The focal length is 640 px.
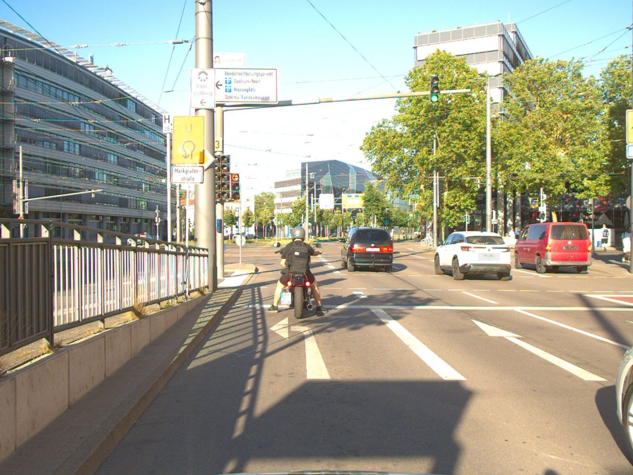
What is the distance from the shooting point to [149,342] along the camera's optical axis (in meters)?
7.72

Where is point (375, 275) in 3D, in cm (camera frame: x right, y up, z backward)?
(206, -128, -2250)

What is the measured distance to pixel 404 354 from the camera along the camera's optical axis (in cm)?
815

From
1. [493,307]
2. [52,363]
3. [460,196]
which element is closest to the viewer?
[52,363]

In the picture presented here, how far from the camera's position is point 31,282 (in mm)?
4549

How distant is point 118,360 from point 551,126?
68.5m

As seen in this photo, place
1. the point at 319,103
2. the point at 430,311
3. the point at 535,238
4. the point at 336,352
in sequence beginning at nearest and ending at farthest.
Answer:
1. the point at 336,352
2. the point at 430,311
3. the point at 319,103
4. the point at 535,238

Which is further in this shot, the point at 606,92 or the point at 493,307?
the point at 606,92

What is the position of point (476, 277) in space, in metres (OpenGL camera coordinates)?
(5.62, -1.32, -22.48)

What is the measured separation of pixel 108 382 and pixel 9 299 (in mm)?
1823

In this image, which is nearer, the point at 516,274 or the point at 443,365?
the point at 443,365

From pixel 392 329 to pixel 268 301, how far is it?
4438mm

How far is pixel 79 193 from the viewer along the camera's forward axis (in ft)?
247

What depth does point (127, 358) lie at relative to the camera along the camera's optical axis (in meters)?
6.68

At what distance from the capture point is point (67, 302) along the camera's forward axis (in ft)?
17.1

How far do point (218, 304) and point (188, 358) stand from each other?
458 centimetres

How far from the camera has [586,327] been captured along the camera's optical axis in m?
10.7

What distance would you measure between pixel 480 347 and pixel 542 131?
64657 millimetres

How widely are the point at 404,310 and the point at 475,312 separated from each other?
1.34 metres

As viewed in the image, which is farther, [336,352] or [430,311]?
[430,311]

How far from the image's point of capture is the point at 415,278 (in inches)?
853

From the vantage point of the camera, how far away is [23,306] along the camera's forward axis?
4446 millimetres

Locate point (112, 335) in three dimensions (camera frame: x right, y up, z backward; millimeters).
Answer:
(-1962, -905, -6128)
